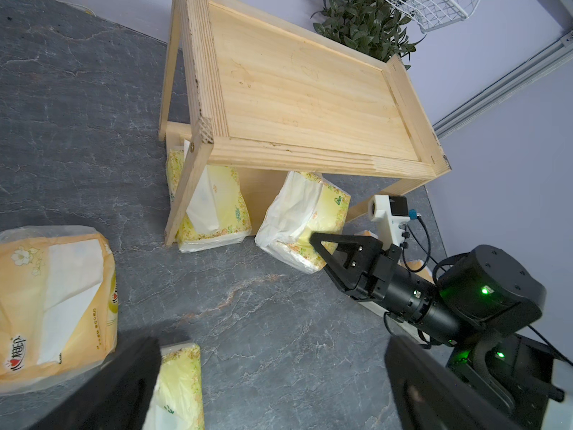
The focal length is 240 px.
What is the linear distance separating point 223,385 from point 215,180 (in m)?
0.253

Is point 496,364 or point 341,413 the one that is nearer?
point 496,364

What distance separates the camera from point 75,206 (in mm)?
286

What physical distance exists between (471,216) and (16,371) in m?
0.930

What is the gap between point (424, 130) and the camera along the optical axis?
0.327 m

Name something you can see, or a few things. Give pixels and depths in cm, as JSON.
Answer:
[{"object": "orange-yellow box", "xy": [44, 309], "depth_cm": 21.9}]

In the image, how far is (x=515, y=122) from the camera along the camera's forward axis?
67.7 centimetres

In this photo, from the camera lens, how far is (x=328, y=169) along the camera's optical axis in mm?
229

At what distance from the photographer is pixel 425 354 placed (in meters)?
0.086

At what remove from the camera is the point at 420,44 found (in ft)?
1.883

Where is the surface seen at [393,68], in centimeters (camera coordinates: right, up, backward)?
(15.1, 19.7, -35.7)

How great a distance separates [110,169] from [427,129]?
432mm

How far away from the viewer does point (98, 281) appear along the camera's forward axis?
9.65 inches

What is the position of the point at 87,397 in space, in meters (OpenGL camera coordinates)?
(-0.055, -0.047, -0.063)

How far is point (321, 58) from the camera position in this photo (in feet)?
0.945

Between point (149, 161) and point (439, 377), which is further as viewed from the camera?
point (149, 161)

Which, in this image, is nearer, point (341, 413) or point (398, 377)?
point (398, 377)

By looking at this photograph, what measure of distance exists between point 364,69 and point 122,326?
433 mm
